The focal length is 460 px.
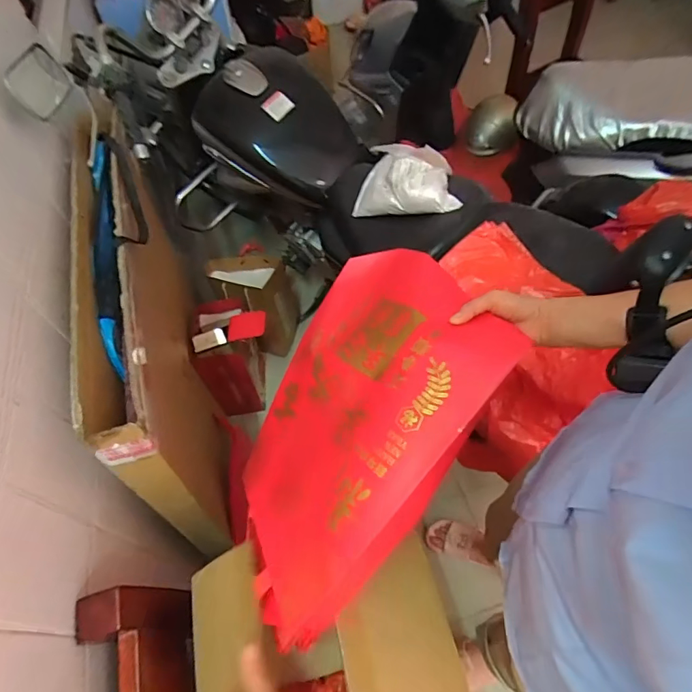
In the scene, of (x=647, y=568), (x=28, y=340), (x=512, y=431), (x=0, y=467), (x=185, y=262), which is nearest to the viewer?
(x=647, y=568)

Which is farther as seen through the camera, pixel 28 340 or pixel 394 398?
pixel 28 340

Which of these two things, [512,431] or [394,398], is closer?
[394,398]

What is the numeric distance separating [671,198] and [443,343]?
0.634 metres

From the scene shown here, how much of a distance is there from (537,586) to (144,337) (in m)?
1.049

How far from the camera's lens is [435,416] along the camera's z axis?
1.662 ft

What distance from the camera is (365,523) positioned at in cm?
48.2

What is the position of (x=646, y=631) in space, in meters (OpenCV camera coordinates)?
(0.131, 0.124, 0.199)

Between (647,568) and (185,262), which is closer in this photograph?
(647,568)

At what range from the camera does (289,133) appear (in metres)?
1.252

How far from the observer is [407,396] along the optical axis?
529 mm

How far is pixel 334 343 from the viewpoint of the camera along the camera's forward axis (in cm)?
66.4

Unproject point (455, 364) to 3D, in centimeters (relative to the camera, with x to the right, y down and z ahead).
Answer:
(12.7, 2.2, 52.8)

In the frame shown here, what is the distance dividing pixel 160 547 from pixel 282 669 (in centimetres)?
41.4

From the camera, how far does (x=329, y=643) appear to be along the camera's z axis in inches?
24.04

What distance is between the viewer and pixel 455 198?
1.067 meters

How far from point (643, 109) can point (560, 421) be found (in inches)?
40.65

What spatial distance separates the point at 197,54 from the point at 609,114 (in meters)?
1.181

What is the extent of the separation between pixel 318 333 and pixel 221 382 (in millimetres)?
868

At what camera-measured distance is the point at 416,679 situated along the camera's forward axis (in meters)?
0.567

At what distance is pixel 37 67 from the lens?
0.983 meters

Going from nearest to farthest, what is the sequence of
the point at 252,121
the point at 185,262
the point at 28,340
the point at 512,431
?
the point at 28,340 < the point at 512,431 < the point at 252,121 < the point at 185,262

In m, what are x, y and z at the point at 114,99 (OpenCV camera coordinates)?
(-0.500, -0.532, 0.985)
